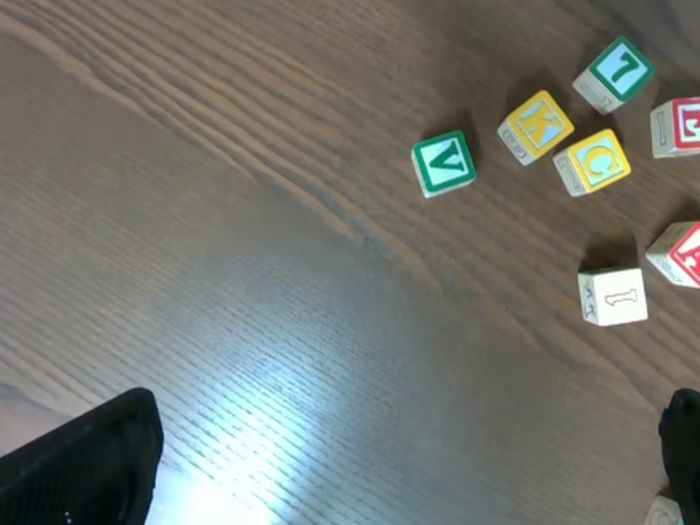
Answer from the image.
[request] Is the white cube at pixel x=612, y=289 too wide to be grasped by fingers that can open only to 1 cm? Return a boolean.
[reply] True
[request] Hey, quick question: would the green-marked cube at pixel x=443, y=166 be narrow enough for the gripper if the fingers open to 1.3 cm? Return a boolean.
[reply] False
[request] In the image, is the red-lettered block at pixel x=689, y=252 up or down from the green-marked cube at pixel x=443, y=166?
[reply] Down.
[request] In comparison with the green-marked cube at pixel x=443, y=166, is the red-lettered block at pixel x=689, y=252 positioned left or right in the photo?
[reply] Right.
[request] Which direction, right or left, would a robot push the green-marked cube at pixel x=443, y=166 to get it to the white cube at pixel x=612, y=289?
[reply] Right.
[request] In this photo, would you say the white cube at pixel x=612, y=289 is down or up from the green-marked cube at pixel x=443, y=166?
[reply] Down.
